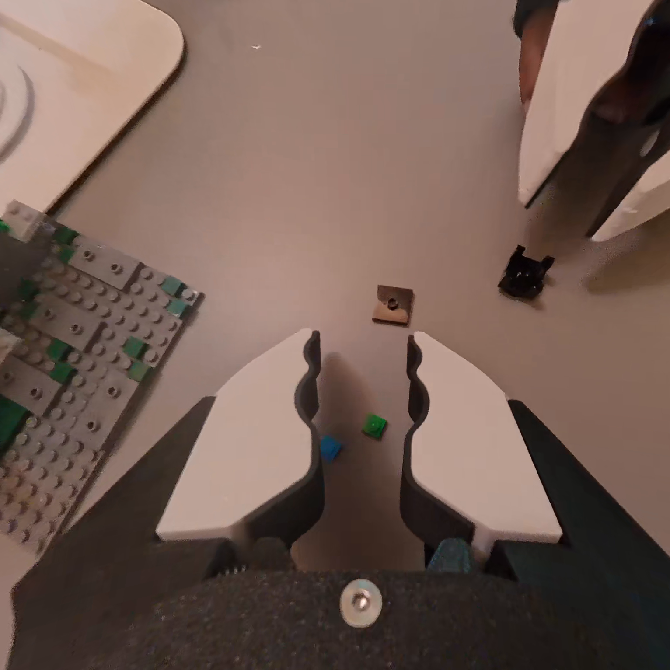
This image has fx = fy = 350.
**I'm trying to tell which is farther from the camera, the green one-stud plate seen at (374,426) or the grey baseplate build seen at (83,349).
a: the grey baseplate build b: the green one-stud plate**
a

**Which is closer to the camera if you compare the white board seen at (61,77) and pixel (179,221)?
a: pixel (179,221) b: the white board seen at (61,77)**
a

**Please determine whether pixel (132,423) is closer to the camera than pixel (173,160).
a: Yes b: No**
a

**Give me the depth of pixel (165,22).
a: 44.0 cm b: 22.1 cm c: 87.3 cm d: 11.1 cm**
b

